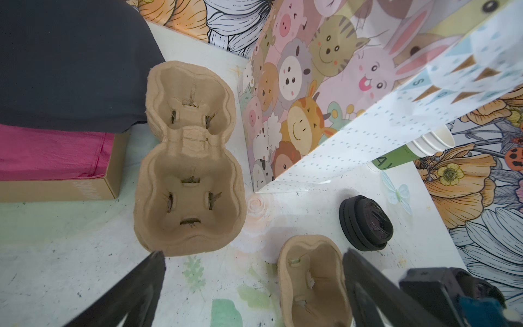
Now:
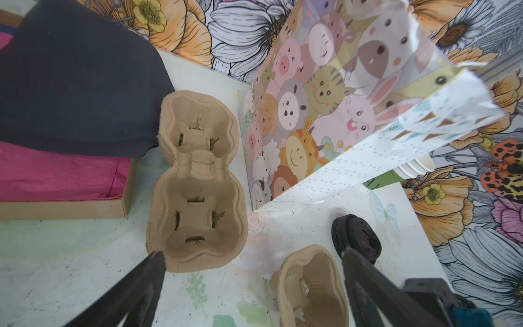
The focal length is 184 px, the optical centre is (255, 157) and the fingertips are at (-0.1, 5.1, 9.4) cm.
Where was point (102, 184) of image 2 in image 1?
[86, 163]
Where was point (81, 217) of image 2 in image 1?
[66, 199]
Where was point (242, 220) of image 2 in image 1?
[240, 200]
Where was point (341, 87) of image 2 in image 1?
[352, 39]
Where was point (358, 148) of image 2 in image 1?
[372, 112]
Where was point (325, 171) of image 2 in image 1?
[332, 144]
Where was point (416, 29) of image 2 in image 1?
out of view
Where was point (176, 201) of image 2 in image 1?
[168, 181]
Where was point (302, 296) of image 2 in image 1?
[305, 284]
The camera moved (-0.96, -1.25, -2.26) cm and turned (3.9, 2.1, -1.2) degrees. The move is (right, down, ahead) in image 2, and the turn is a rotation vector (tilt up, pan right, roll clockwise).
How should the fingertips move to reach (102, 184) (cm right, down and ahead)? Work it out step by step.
In image 1: (86, 163)
Lens distortion: small
With the camera's turn undone = (86, 163) rotated by (-3.9, -2.1, 1.2) degrees = (72, 172)
Shift in x = 72 - 102 = -30 px
Pixels from centre = 72 - 255 = -183 px
Depth = (focal length * move right - pixels from centre * move ahead) / shift = (184 * (-0.96) - (-183) * (-2.26)) / (-30) = (-176.64 - 413.58) / (-30) = -590.22 / (-30) = 19.7 cm
Right of the camera ~ -16.3 cm
Down from the camera ~ 2.7 cm
From the fingertips = (right, down, depth) - fingertips = (-16.3, 2.7, 19.7) - (-0.1, 5.1, 9.4) = (-16.2, -2.4, 10.3) cm
Between the fingers? no
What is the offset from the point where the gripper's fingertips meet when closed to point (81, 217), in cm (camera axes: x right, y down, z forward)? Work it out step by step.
In image 1: (66, 199)
Lens distortion: small
With the camera's turn undone = (66, 199) rotated by (-3.9, -2.1, 1.2) degrees = (47, 210)
Shift in x = 47 - 81 = -34 px
Pixels from centre = 47 - 255 = -208 px
Depth = (focal length * move right - pixels from centre * move ahead) / shift = (184 * (-0.96) - (-208) * (-2.26)) / (-34) = (-176.64 - 470.08) / (-34) = -646.72 / (-34) = 19.0 cm
Right of the camera ~ -18.0 cm
Down from the camera ~ 5.8 cm
From the fingertips = (right, down, depth) - fingertips = (-18.0, 5.8, 19.0) - (-0.1, 5.1, 9.4) = (-17.9, 0.7, 9.6) cm
Between the fingers? no
